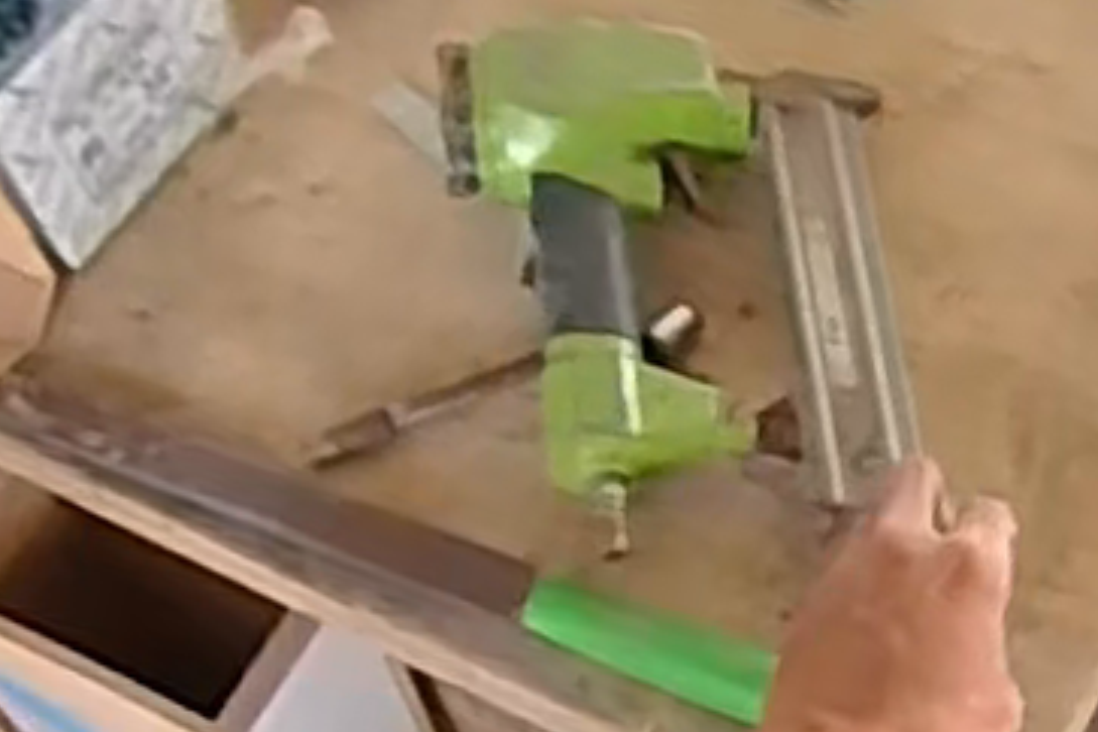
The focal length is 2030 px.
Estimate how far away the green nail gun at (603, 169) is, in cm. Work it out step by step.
Edge pixels: (623, 22), (623, 552)
True size ≈ 19.7 cm
Size in the image = 552 − 22 = 530 px
Distance = focal length × true size / size in the image = 2030 × 19.7 / 530 = 75.5 cm
